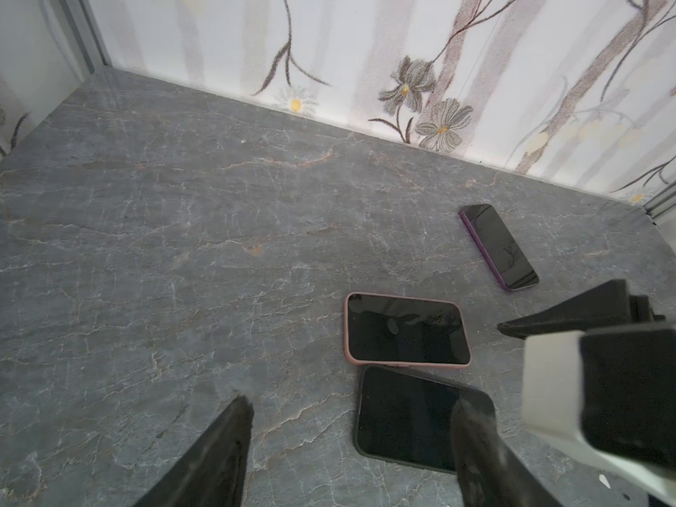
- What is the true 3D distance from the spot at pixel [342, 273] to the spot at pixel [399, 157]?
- 26.3 cm.
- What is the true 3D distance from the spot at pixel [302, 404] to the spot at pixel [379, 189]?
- 30.6 cm.
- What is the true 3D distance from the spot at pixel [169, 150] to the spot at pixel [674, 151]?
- 96.7 cm.
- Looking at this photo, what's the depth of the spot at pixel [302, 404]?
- 26.7 cm.
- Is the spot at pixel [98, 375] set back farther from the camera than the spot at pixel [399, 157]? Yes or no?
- No.
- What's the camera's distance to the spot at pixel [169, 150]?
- 38.9 cm.
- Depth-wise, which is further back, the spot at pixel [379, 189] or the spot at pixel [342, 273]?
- The spot at pixel [379, 189].
